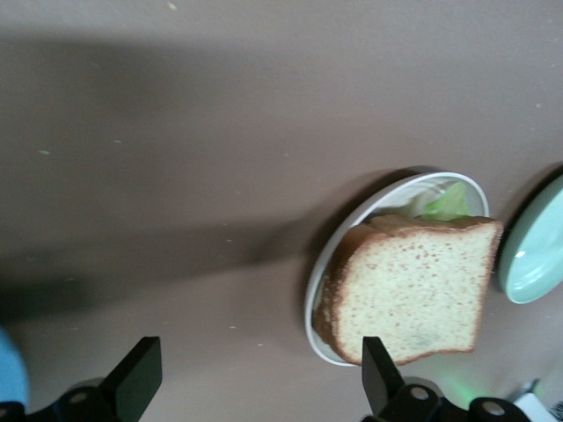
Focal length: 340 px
Operator: The point at column 370, row 288 is how far from the camera in millimeters?
Robot: 240
Operator: Please give distance of the point at column 320, row 189 from the point at column 471, row 187. Measure in millimeters.
Robot: 142
Operator: Depth comparison between the point at column 471, row 187 and the point at column 97, row 377: which is farther?
Robot: point at column 471, row 187
Operator: Looking at this photo, what's the depth of the point at column 320, row 189 in millimeters?
Robot: 246
Operator: Depth reading at the point at column 177, row 256 in millimeters?
Robot: 218
Operator: How far is the point at column 69, row 227 from where the picture was taken in millimeters?
Robot: 180
Operator: Depth estimate for the point at column 362, row 100, please. Measure in millimeters.
Robot: 228
